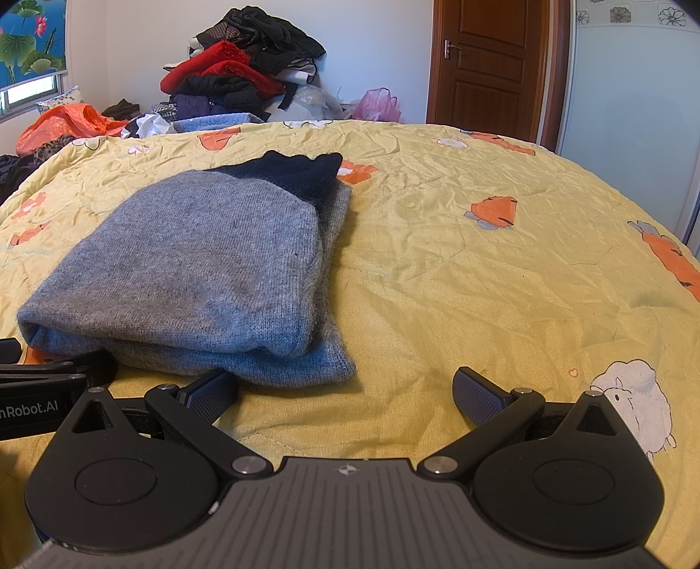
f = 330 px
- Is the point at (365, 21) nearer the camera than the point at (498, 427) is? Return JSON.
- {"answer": false}
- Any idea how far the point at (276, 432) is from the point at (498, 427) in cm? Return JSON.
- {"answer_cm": 10.1}
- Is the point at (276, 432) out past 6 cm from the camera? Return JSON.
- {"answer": true}
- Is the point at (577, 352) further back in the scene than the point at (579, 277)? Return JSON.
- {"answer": false}
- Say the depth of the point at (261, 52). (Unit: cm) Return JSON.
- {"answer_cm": 146.4}
